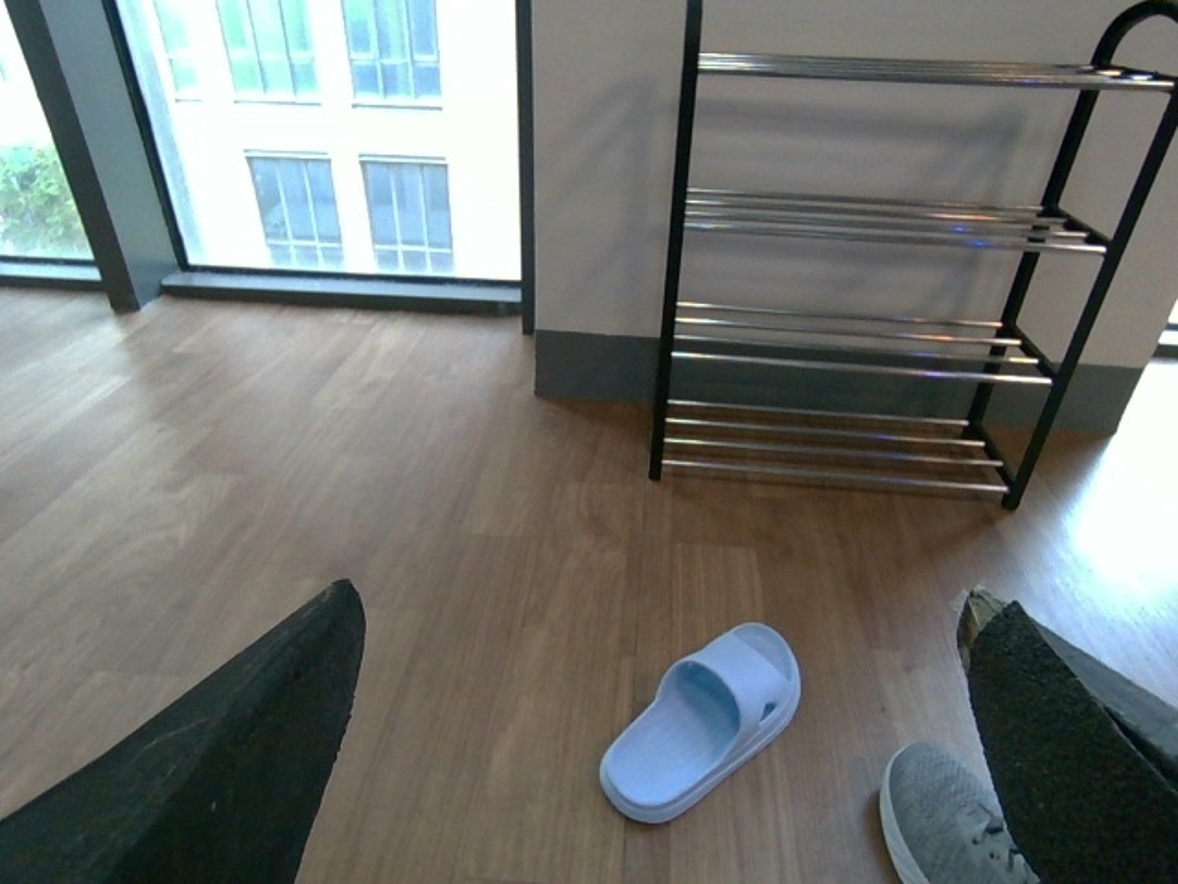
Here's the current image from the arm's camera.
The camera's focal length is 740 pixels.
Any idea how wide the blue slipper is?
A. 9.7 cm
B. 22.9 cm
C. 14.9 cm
A.
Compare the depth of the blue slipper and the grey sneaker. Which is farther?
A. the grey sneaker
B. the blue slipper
B.
